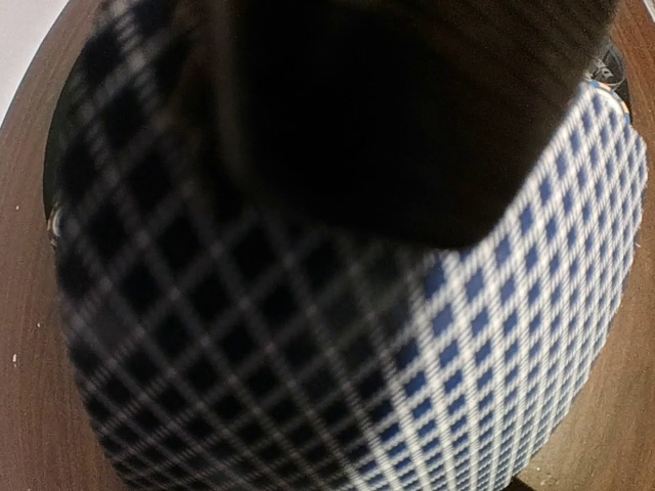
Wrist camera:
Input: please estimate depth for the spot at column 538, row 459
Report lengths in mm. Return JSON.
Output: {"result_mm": 135}
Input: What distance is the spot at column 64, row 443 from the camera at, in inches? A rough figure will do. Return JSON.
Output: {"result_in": 7}
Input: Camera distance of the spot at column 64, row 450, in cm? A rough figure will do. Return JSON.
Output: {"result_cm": 18}
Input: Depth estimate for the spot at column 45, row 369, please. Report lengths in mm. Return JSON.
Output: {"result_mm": 190}
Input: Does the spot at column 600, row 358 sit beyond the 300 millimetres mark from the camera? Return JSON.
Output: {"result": false}
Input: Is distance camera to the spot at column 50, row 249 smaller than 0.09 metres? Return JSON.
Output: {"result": false}
